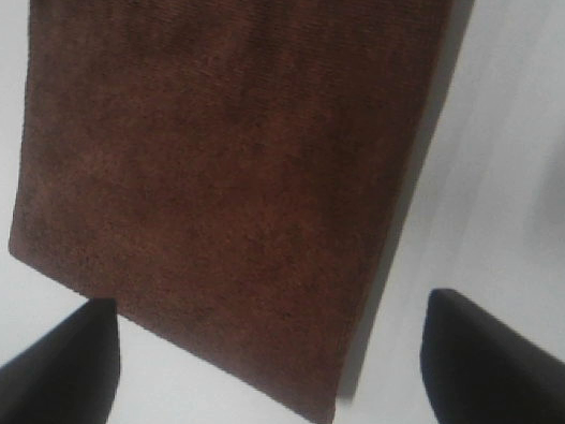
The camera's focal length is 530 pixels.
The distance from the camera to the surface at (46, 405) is 8cm.
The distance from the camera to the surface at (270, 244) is 20cm.
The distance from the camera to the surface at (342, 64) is 18cm.
